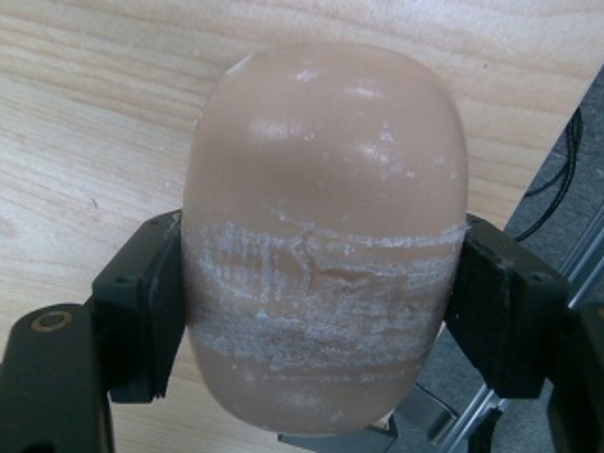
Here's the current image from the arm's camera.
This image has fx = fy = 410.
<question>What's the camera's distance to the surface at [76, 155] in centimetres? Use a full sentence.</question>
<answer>Looking through the camera, the surface at [76, 155] is about 12.1 centimetres away.</answer>
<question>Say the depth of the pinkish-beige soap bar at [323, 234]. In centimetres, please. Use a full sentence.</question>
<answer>The depth at the pinkish-beige soap bar at [323, 234] is 7.1 centimetres.</answer>
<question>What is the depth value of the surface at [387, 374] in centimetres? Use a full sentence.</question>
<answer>The range from the camera to the surface at [387, 374] is 8.1 centimetres.</answer>
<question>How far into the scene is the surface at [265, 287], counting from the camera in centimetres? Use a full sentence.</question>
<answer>The surface at [265, 287] lies at roughly 7.5 centimetres from the camera.</answer>
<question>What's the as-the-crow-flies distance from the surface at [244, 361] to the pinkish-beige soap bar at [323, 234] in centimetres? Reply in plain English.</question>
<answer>Straight-line distance, the surface at [244, 361] to the pinkish-beige soap bar at [323, 234]: 3.1 centimetres.</answer>
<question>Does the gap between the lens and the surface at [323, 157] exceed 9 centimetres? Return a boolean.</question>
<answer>False</answer>
